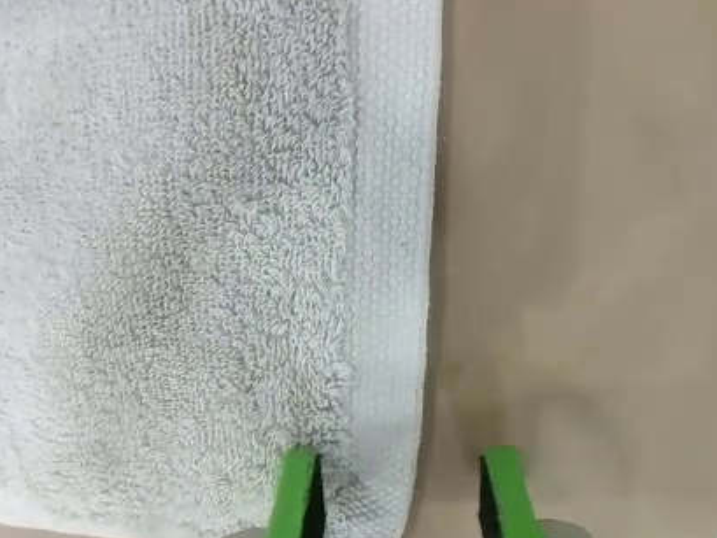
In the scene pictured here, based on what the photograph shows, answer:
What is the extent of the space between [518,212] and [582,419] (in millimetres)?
56

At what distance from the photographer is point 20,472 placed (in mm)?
165

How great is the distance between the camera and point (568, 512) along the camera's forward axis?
0.158 meters

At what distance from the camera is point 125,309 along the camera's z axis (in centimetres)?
14.5

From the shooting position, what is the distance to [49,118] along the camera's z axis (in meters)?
0.132

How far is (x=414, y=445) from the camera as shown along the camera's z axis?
153 mm

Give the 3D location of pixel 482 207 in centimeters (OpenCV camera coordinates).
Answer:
(2.6, -1.3, 13.3)

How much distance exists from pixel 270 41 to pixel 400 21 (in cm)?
2.6

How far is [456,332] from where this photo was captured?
142 mm

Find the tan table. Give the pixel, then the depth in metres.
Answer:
[631,148], 0.126 metres

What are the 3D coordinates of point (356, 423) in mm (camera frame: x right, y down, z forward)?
(-1, 37, 152)

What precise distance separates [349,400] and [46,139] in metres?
0.095

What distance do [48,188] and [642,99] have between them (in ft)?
0.441

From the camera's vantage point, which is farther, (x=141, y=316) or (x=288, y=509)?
(x=141, y=316)

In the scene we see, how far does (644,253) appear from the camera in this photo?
0.133 m

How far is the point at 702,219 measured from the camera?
13.0 centimetres

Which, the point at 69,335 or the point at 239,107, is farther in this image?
the point at 69,335
